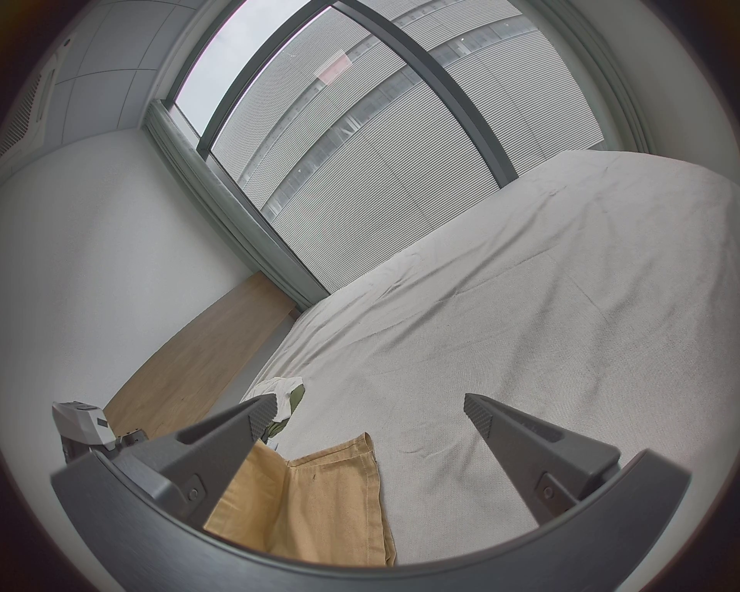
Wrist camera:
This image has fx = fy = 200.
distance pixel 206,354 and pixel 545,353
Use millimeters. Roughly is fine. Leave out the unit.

1306

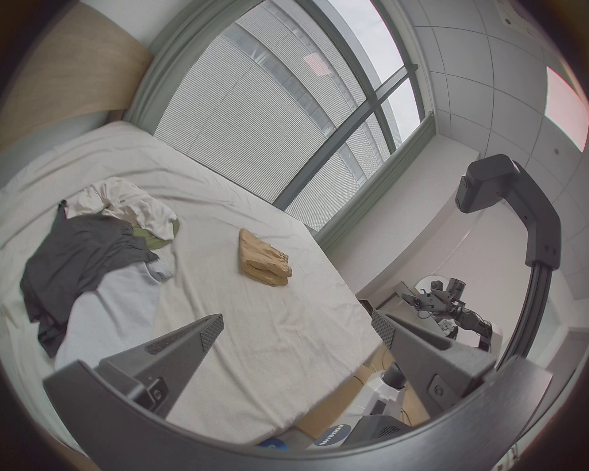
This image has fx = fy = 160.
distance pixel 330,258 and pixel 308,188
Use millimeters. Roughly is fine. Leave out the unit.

1145

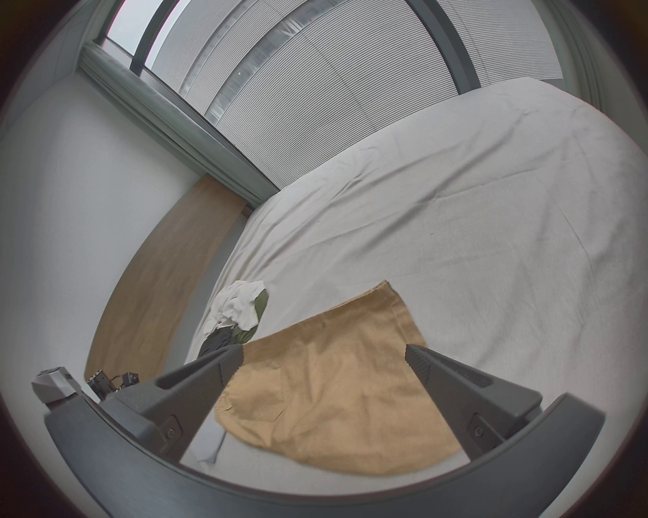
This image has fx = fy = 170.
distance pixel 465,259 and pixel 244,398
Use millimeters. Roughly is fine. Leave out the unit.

473

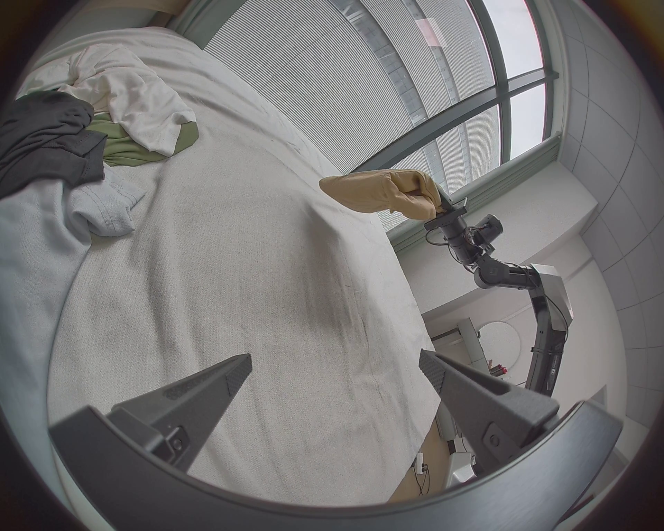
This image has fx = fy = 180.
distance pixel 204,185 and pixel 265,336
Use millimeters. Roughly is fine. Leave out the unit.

215

